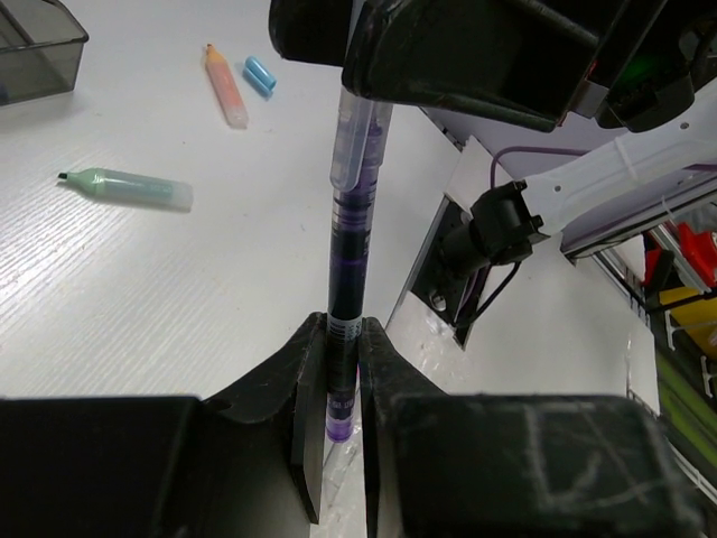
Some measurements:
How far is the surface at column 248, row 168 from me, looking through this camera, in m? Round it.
about 0.46 m

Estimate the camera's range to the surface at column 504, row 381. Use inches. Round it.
about 23 in

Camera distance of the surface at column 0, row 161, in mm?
about 327 mm

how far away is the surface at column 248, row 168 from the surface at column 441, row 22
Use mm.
about 418 mm

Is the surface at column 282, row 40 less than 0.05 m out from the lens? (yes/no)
no

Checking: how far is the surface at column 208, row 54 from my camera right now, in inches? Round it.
about 19 in

